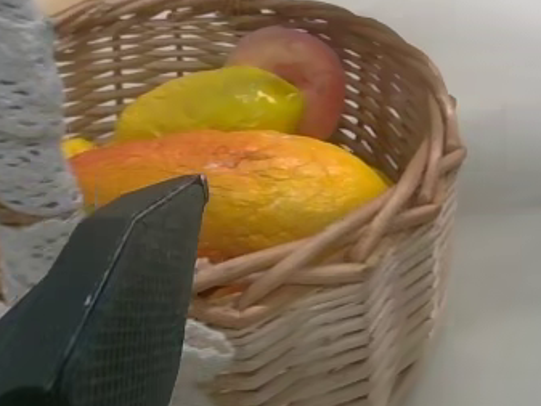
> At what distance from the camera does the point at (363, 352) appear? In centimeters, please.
Roughly 19.0 centimeters from the viewpoint.
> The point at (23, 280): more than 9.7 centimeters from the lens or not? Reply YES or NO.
YES.
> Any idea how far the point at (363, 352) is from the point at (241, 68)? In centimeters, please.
About 12.8 centimeters.
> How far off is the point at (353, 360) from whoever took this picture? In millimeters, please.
Estimated at 189 millimeters.
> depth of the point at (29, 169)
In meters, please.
About 0.125 meters.
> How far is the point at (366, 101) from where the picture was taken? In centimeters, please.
It's 27.8 centimeters away.
